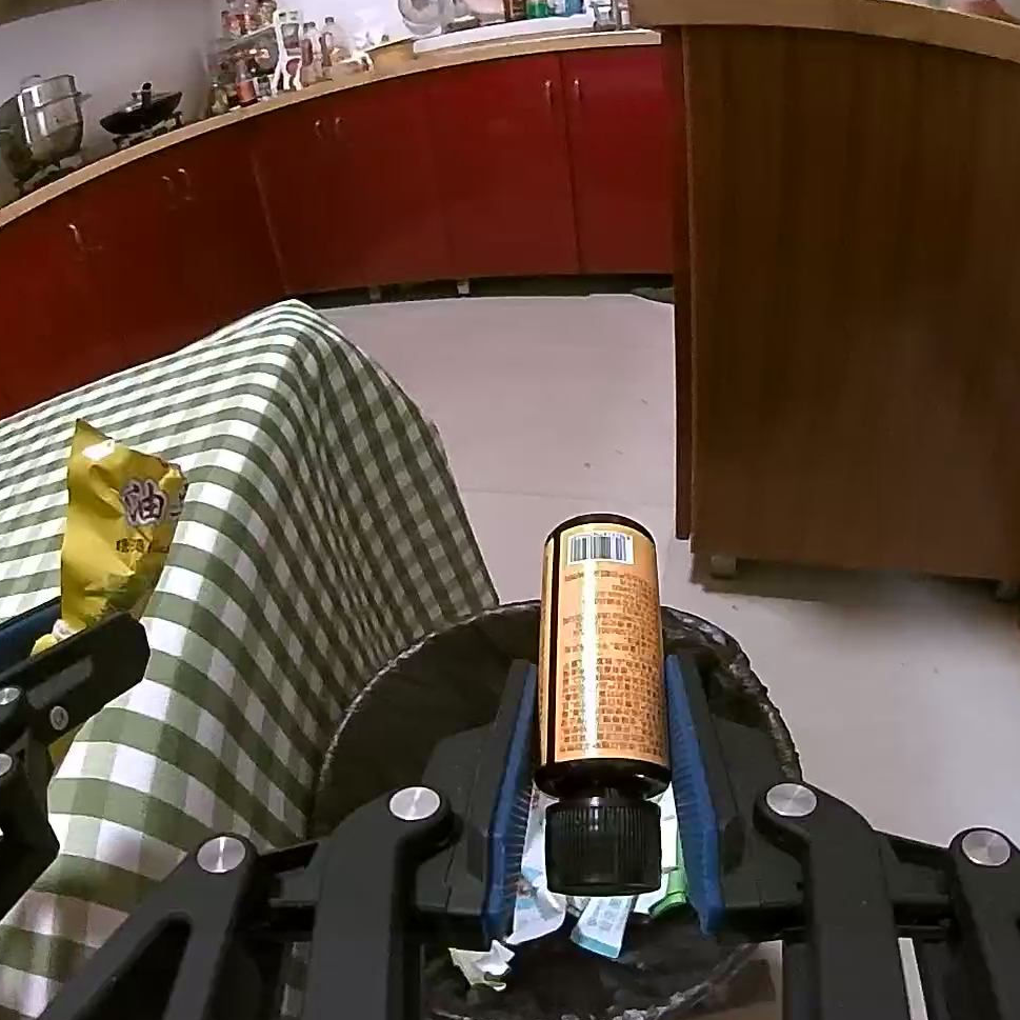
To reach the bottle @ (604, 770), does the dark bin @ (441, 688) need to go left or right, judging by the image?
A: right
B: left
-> A: right
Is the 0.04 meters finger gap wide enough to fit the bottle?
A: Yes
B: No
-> A: Yes
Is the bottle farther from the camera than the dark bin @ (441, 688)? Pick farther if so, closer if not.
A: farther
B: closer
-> B: closer
